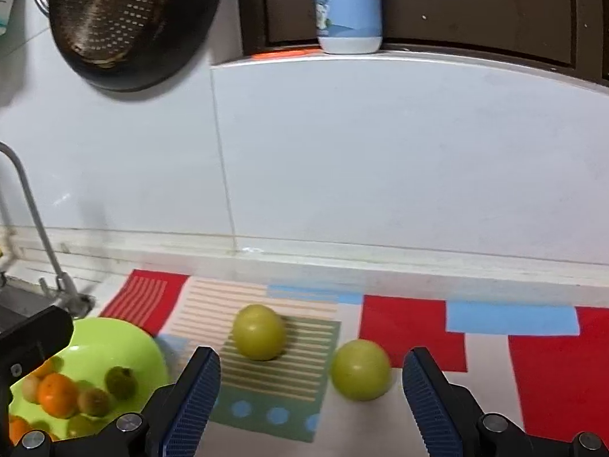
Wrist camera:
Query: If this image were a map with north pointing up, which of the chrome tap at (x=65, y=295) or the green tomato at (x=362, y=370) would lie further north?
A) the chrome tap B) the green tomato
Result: A)
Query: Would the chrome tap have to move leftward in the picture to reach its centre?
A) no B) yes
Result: A)
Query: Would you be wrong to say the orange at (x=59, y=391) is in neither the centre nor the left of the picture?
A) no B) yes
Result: B)
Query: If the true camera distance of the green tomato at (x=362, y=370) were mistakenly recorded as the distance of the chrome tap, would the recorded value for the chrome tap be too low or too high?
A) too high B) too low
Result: B)
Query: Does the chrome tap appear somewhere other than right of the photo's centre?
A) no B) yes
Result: B)
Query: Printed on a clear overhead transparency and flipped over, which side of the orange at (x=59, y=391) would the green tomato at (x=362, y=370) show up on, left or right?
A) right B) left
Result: B)
